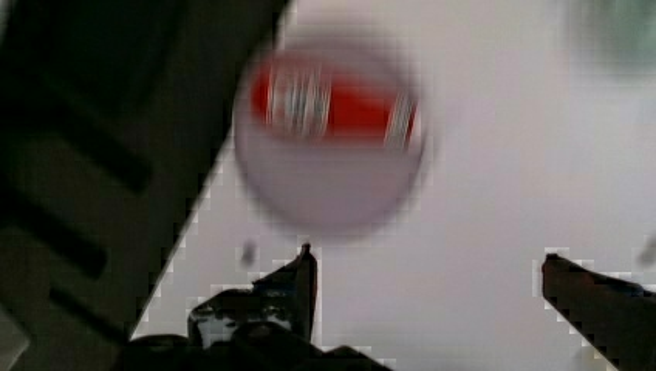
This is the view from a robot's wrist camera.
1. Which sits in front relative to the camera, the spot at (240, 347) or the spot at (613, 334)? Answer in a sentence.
The closer one is the spot at (240, 347).
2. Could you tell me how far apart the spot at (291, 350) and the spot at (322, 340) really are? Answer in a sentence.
The distance is about 412 millimeters.
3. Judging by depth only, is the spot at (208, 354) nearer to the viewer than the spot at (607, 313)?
yes
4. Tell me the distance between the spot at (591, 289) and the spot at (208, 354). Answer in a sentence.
I get 111 millimeters.
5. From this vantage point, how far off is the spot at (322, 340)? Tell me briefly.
487 millimeters, roughly.
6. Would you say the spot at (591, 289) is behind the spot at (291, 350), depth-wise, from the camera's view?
yes
